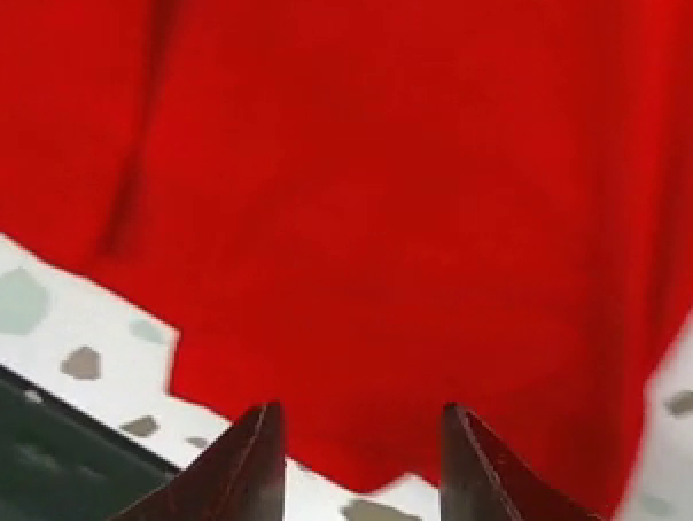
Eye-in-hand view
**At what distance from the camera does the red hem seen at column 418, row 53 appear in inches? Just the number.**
6.8

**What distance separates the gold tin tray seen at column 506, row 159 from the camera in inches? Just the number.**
Not in the image.

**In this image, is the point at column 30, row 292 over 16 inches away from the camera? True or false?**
False.

